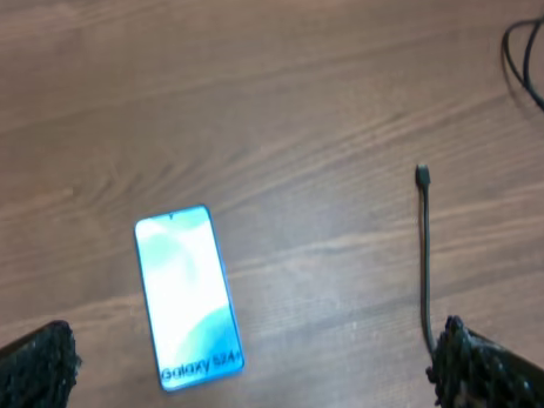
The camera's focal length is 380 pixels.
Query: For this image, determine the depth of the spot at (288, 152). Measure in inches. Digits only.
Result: 16.3
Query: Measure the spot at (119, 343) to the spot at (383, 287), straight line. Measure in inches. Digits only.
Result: 9.9
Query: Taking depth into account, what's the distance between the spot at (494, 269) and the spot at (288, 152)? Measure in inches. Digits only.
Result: 9.4
